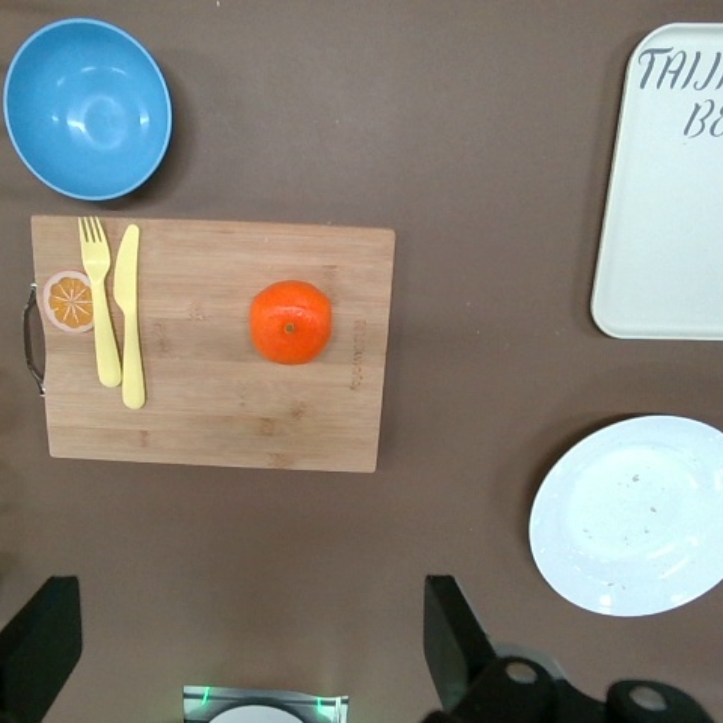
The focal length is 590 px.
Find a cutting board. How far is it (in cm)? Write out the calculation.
Position in the image: (228, 407)
Edge pixels: (44, 334), (384, 351)
Apparent size = sqrt((384 - 44)^2 + (351 - 334)^2) = 340 px
Real size ≈ 32.1 cm
Depth = focal length * real size / apparent size = 590 * 32.1 / 340 = 55.7 cm
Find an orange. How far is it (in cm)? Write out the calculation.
Position in the image: (291, 315)
Edge pixels: (290, 280), (290, 363)
Apparent size = 363 - 280 = 83 px
Real size ≈ 7.0 cm
Depth = focal length * real size / apparent size = 590 * 7.0 / 83 = 49.8 cm
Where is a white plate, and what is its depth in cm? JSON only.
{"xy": [645, 512], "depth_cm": 59.9}
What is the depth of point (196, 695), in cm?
67.1
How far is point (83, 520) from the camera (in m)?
0.61
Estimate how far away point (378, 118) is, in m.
0.51
